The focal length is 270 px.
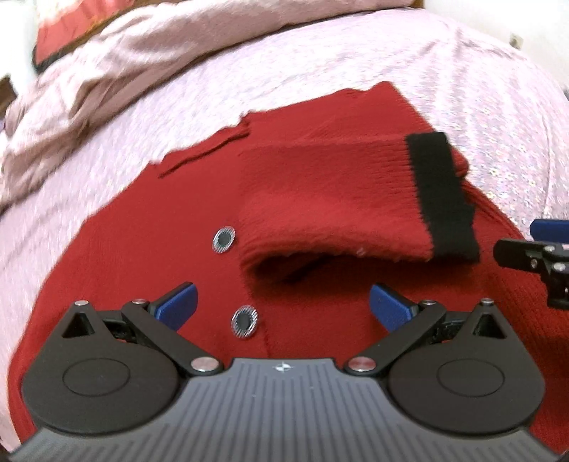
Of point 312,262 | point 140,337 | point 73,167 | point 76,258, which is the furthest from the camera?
point 73,167

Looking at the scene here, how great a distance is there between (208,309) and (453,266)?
0.603 ft

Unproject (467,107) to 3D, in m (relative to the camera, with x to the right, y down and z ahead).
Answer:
(0.231, -0.147, 0.252)

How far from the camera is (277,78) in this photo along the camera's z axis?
386 millimetres

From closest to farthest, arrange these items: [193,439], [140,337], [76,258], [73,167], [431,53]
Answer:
[193,439]
[140,337]
[76,258]
[431,53]
[73,167]

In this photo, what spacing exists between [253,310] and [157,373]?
124 millimetres

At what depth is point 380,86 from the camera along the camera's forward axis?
25.1 cm

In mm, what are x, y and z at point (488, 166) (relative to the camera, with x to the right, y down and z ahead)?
(206, -58, 206)

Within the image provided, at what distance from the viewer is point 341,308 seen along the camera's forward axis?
0.554ft

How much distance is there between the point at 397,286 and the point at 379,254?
39 millimetres

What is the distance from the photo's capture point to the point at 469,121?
0.787 ft

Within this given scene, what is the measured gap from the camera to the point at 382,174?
7.38 inches

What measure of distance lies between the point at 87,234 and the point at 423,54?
1.895 feet

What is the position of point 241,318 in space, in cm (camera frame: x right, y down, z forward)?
(-2.9, 6.5, 17.5)

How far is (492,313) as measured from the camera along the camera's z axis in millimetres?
73

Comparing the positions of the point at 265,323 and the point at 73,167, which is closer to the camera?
the point at 265,323

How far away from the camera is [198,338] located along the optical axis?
0.578 ft

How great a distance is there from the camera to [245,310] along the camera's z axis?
17.6cm

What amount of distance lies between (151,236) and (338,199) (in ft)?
0.601

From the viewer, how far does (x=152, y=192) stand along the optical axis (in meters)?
0.280

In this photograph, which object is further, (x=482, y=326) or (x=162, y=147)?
(x=162, y=147)

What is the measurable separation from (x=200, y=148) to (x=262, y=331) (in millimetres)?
233

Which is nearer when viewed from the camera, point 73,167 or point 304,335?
point 304,335
